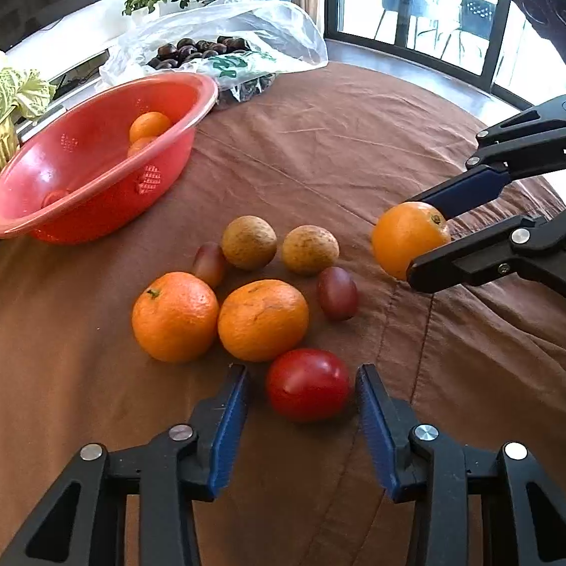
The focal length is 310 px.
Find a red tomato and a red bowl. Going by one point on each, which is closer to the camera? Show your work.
Red tomato: at (307, 384), depth: about 10.3 cm
Red bowl: at (79, 153), depth: about 21.0 cm
Depths: 10.3 < 21.0
Closer: red tomato
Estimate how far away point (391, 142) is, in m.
0.226
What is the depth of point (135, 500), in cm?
9.7
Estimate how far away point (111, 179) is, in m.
0.119
